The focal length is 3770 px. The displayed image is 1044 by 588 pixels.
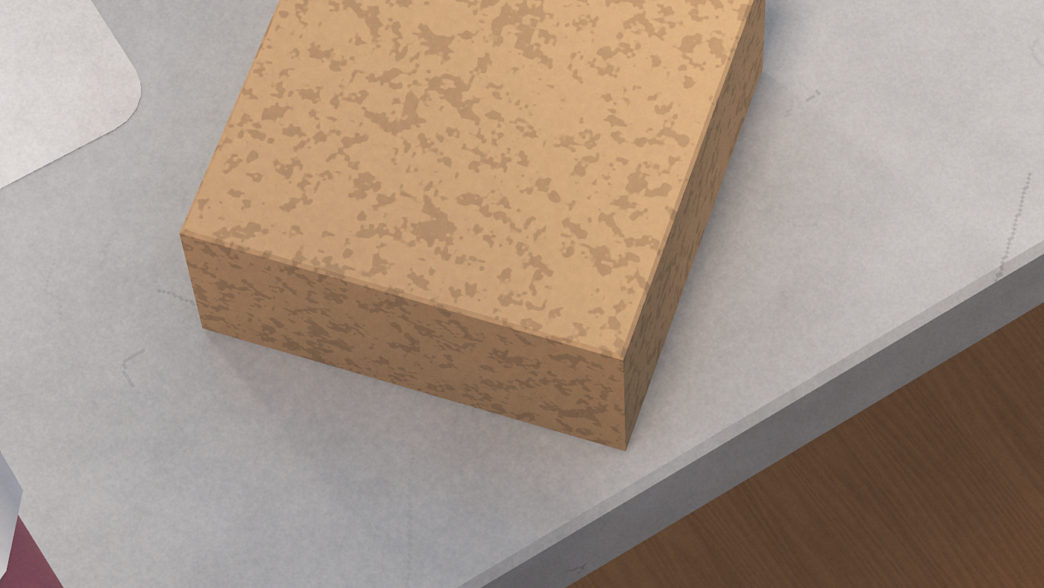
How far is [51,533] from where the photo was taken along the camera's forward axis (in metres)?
0.790

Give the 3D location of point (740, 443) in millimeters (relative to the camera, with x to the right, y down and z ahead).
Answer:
(47, 32, 802)

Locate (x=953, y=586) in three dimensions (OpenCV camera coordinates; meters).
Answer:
(0.164, 0.111, 1.430)

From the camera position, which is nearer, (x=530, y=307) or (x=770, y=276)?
(x=530, y=307)

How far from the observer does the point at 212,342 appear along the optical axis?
0.810 m

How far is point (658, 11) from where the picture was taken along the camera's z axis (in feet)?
2.599

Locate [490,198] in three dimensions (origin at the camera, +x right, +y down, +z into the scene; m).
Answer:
(-0.007, -0.020, 0.773)

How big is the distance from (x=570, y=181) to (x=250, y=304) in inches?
2.89

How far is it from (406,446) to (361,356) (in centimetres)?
2.1

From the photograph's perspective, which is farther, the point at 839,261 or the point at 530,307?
the point at 839,261

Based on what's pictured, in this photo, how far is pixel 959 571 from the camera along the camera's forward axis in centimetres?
143.2

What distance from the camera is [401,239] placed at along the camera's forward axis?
76.9 cm

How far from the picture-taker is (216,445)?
0.798 meters

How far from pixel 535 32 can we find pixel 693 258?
0.062m

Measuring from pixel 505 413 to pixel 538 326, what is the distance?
0.043 m

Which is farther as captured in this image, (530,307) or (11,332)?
(11,332)

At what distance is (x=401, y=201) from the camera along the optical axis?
30.44 inches

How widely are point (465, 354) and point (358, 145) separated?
4.9cm

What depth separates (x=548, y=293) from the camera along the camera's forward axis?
76.2 centimetres

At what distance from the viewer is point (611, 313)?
2.491ft

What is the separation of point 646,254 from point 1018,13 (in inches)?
4.97
